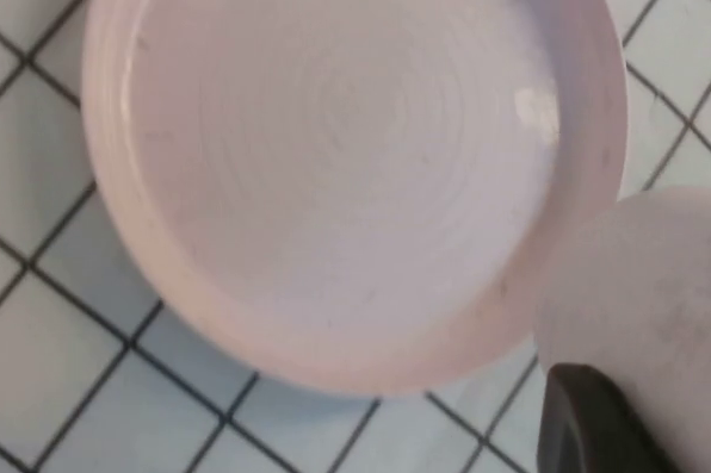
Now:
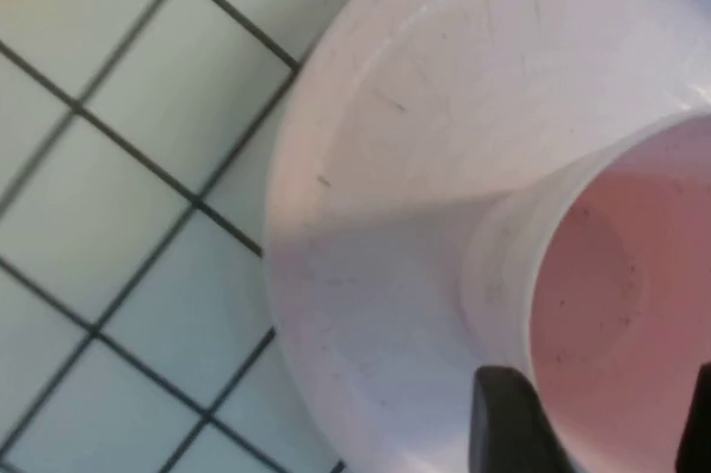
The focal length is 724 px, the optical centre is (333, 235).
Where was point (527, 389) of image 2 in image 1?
on the gripper
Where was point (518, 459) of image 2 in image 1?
on the gripper
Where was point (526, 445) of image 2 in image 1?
on the gripper
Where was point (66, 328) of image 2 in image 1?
out of view
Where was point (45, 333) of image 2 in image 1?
out of view
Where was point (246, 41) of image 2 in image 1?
out of view
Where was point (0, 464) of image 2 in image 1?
out of view
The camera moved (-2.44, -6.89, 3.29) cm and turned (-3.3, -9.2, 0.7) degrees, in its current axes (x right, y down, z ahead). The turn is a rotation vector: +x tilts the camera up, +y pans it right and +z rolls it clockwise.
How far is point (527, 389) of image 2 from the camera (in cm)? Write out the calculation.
Same point in image 1: it moves with the camera, so can't triangulate
Depth by eye ≈ 10.4 cm
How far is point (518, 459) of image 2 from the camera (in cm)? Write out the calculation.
Same point in image 1: it moves with the camera, so can't triangulate
Depth by eye ≈ 8.4 cm
